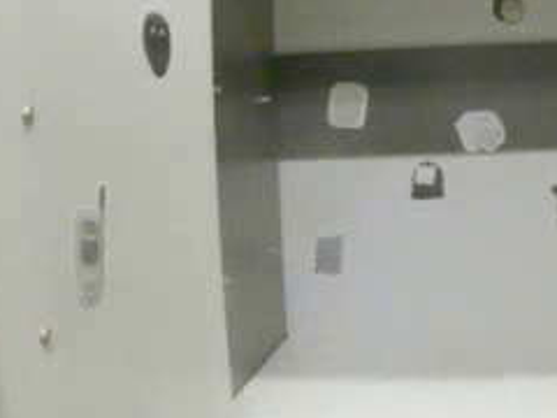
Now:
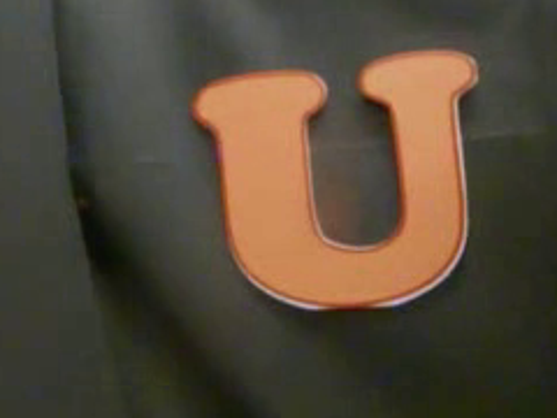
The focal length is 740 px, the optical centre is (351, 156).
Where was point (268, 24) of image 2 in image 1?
hidden
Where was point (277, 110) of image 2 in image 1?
hidden
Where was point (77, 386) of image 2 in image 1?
out of view
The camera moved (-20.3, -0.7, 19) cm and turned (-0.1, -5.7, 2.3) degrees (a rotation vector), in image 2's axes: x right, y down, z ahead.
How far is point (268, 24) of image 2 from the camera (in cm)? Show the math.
Same point in image 1: hidden, so can't triangulate
Depth by eye ≈ 82.9 cm
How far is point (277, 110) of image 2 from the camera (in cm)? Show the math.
Same point in image 1: hidden, so can't triangulate
Depth by eye ≈ 82.9 cm
